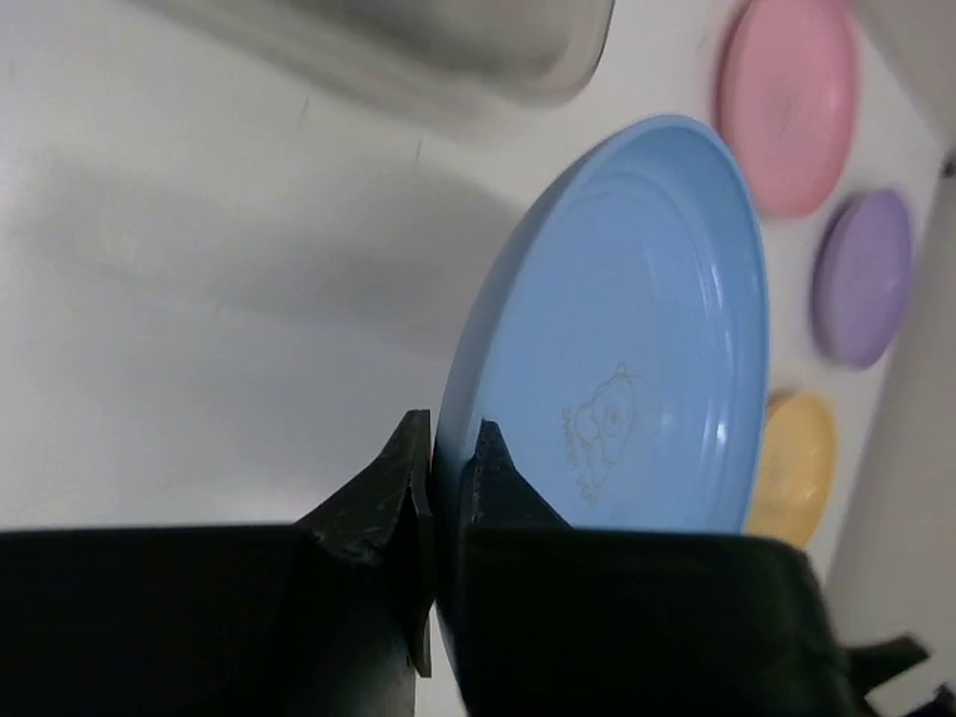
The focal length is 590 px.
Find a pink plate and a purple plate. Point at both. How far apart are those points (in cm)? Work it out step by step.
Pink plate: at (792, 73), depth ≈ 51.8 cm
Purple plate: at (864, 269), depth ≈ 66.7 cm
Difference in the image plane ≈ 22.2 cm
Depth difference = 66.7 − 51.8 = 14.9 cm
Total distance = √(difference in the image plane² + depth difference²) = √(22.2² + 14.9²) = 26.7 cm
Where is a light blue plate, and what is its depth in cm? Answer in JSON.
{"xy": [613, 350], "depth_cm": 19.3}
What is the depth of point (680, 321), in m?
0.22
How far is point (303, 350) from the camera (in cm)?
30.1
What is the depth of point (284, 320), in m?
0.29
